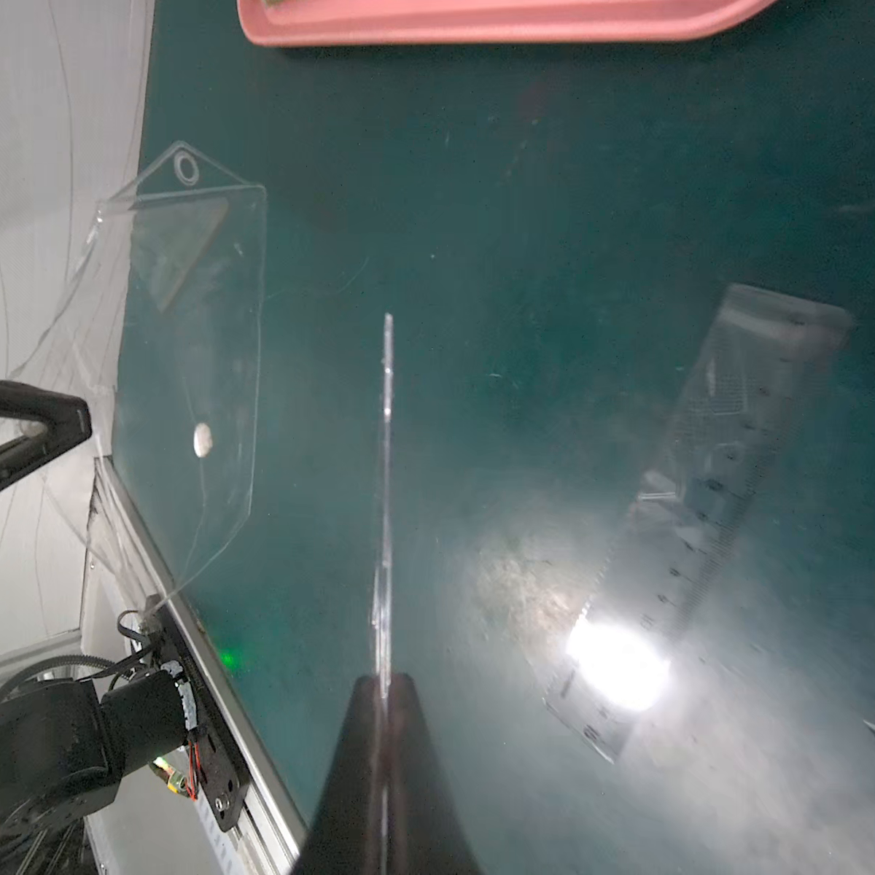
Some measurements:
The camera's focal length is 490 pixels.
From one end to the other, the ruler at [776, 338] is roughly 16 centimetres.
